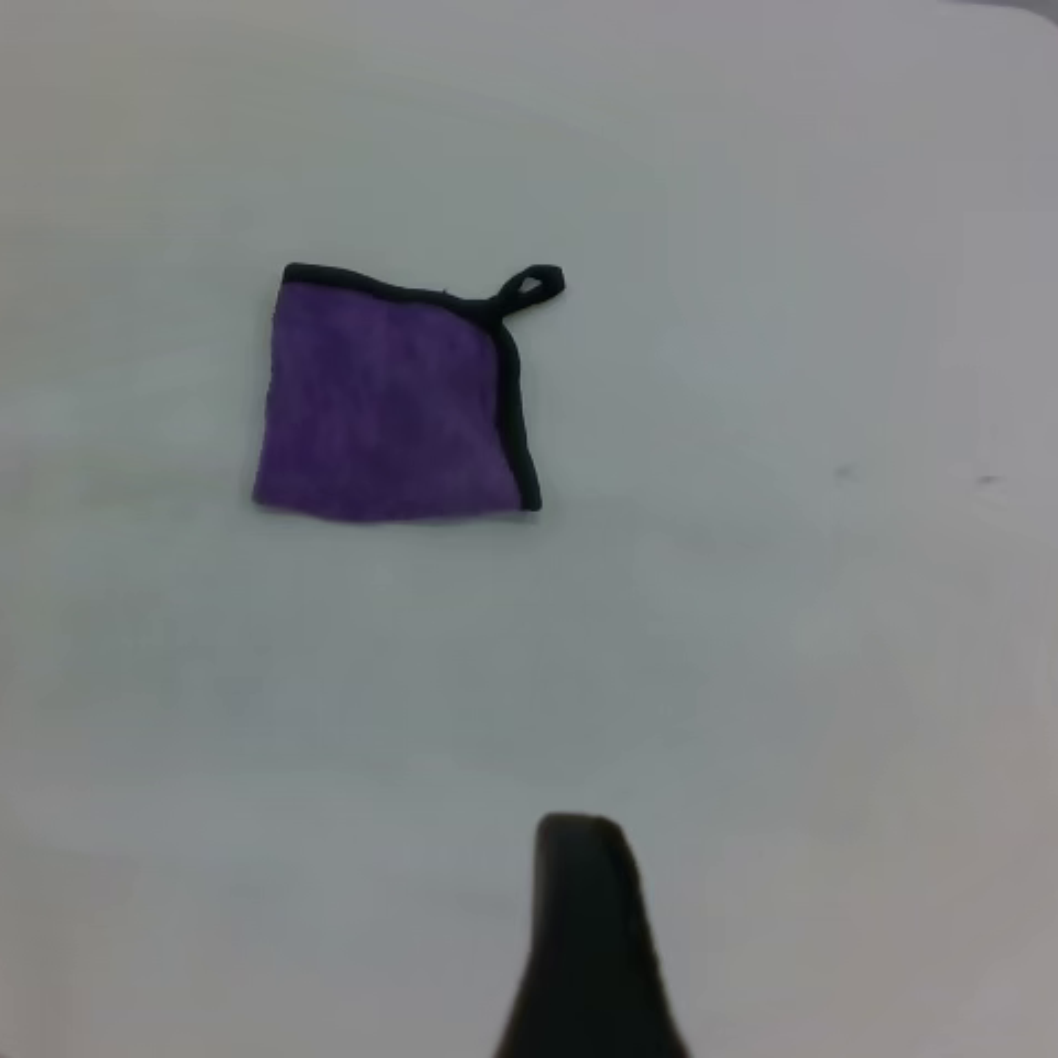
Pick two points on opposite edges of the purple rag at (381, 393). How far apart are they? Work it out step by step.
Real span ≈ 10.6 cm
Endpoints: (270, 392), (519, 395)
Apparent span = √((519 - 270)² + (395 - 392)²) = 249 px
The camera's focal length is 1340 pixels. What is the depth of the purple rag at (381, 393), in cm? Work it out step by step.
Depth = focal length · real span / apparent span = 1340 · 10.6 / 249 = 57.0 cm
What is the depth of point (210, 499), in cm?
55.1
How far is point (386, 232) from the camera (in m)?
0.625
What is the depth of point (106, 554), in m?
0.537
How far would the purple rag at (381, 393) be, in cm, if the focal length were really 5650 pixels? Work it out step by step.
Depth = focal length · real span / apparent span = 5650 · 10.6 / 249 = 240.5 cm
